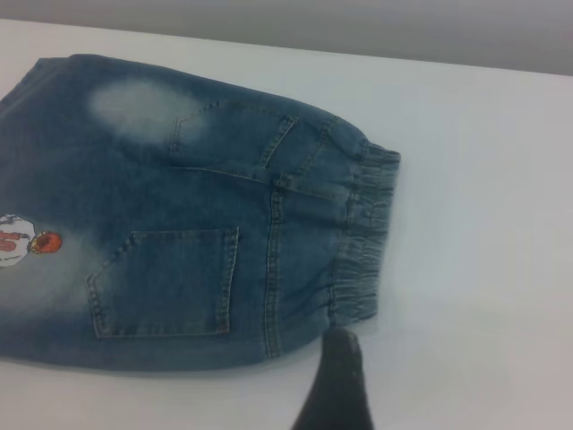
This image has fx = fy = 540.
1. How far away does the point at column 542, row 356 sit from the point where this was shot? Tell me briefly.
The point at column 542, row 356 lies at roughly 0.475 meters from the camera.
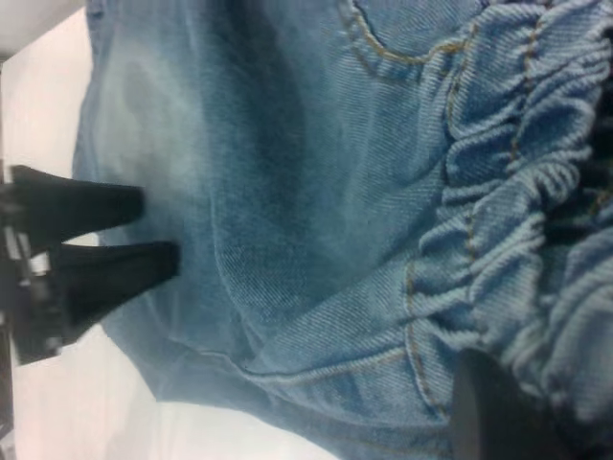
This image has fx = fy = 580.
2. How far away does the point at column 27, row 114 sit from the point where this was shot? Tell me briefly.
The point at column 27, row 114 lies at roughly 0.664 meters from the camera.
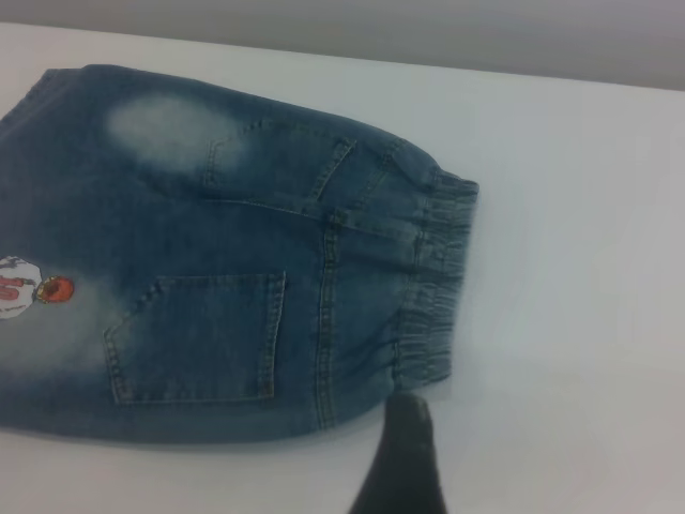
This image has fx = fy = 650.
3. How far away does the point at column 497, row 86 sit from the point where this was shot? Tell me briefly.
The point at column 497, row 86 lies at roughly 0.719 meters from the camera.
